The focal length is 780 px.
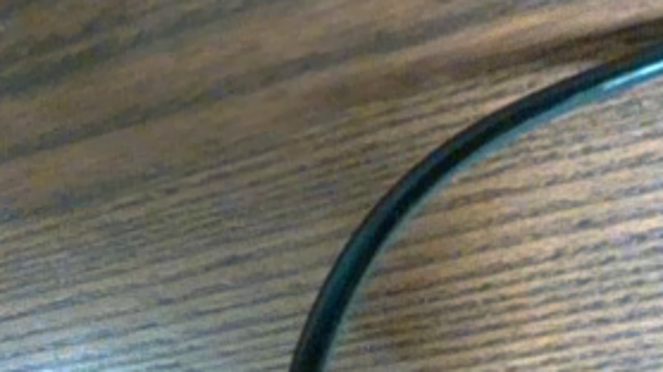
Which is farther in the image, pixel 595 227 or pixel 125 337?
pixel 125 337

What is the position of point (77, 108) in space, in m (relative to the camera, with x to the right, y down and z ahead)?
(-0.038, -0.012, 0.113)

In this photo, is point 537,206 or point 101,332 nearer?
point 537,206

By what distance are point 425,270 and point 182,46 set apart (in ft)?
0.147

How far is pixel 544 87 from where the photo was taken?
0.307 ft

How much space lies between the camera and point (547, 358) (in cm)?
10.1

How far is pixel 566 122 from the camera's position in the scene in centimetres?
9.4

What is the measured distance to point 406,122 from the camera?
0.324 ft

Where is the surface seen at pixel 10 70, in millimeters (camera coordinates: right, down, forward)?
(-49, -18, 115)

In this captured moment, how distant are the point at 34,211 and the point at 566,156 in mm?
79

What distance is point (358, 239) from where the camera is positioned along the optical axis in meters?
0.101

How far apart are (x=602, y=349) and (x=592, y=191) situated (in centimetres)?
2.0

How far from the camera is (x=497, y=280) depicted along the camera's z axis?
0.331 ft

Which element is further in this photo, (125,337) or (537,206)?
(125,337)

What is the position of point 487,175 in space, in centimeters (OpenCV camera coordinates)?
(1.9, -0.1, 9.8)

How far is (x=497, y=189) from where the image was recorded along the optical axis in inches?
3.86

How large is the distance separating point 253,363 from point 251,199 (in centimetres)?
2.5

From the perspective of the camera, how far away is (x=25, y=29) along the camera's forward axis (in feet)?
0.369

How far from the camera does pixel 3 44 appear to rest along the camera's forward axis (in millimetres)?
114

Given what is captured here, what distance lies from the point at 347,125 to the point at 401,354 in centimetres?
3.2

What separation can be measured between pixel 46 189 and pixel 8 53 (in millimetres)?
21
